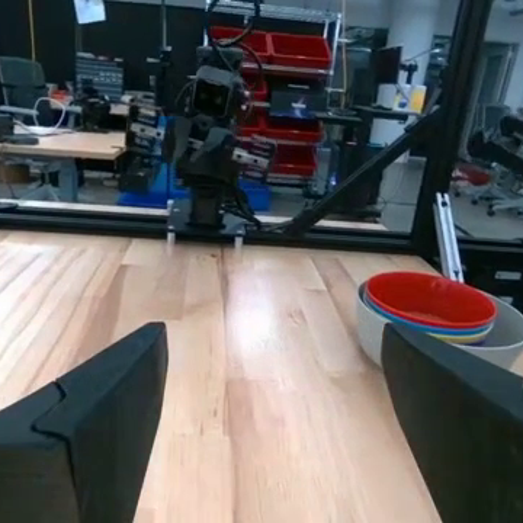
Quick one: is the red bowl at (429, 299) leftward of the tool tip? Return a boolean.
false
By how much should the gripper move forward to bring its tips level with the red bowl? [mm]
Looking down the gripper's axis, the fingertips are behind the red bowl by 358mm.
